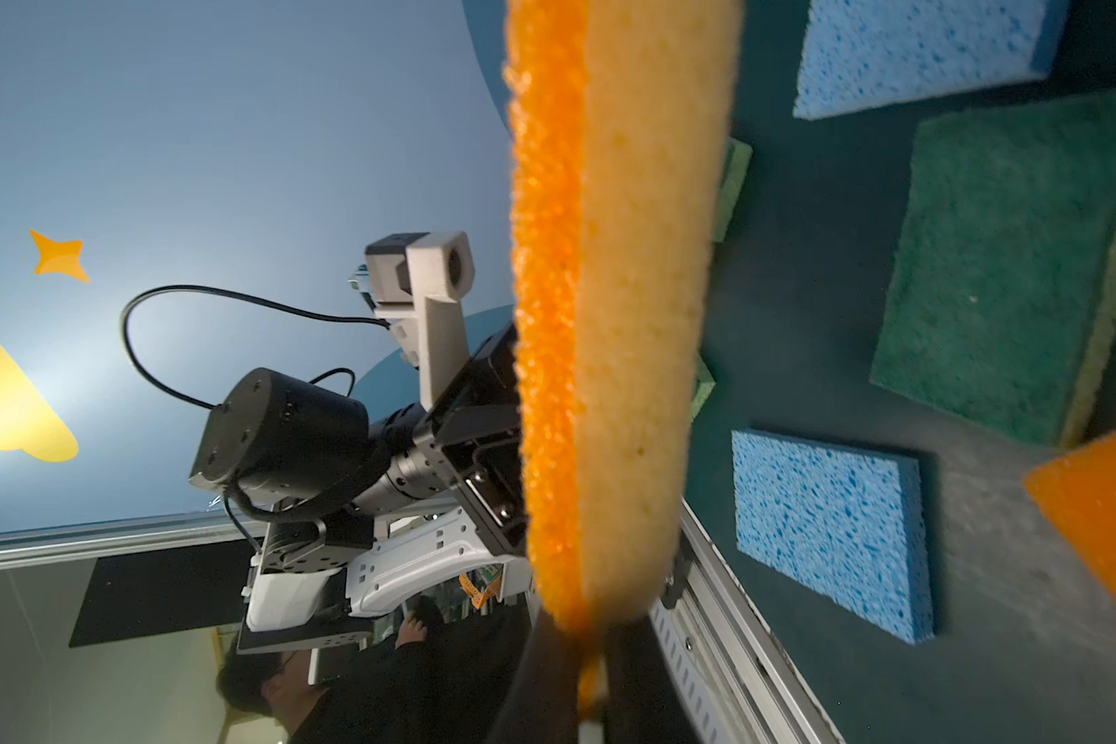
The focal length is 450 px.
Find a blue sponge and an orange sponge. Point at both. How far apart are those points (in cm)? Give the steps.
Blue sponge: at (826, 504), depth ≈ 24.7 cm
Orange sponge: at (1085, 490), depth ≈ 14.9 cm
Offset in the image plane ≈ 5.1 cm
Depth offset = 24.7 - 14.9 = 9.8 cm
Total distance = √(offset in the image plane² + depth offset²) = √(5.1² + 9.8²) = 11.0 cm
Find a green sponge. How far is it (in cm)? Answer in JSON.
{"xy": [1036, 185], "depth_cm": 16.1}
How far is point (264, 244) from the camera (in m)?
0.57
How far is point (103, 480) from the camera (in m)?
0.62
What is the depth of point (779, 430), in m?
0.30
